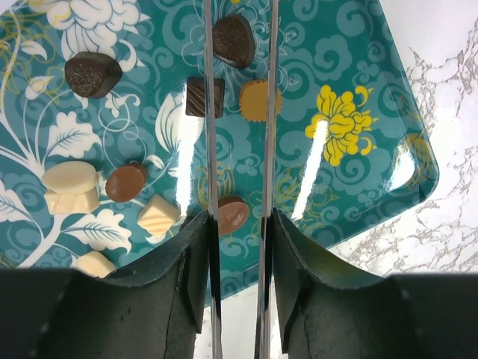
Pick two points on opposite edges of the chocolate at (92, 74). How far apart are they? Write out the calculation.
Actual size ≈ 3.0 cm
Opposite edges: (90, 97), (95, 52)
Apparent size = √((95 − 90)² + (97 − 52)²) = 45 px
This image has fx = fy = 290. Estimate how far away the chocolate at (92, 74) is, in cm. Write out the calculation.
Distance from the camera = focal length × actual size ÷ apparent size = 290 × 3.0 ÷ 45 = 19.3 cm
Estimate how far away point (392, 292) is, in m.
0.03
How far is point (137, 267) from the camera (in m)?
0.08
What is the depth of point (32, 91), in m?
0.21
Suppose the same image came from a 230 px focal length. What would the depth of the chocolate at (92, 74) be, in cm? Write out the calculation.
Distance from the camera = focal length × actual size ÷ apparent size = 230 × 3.0 ÷ 45 = 15.3 cm
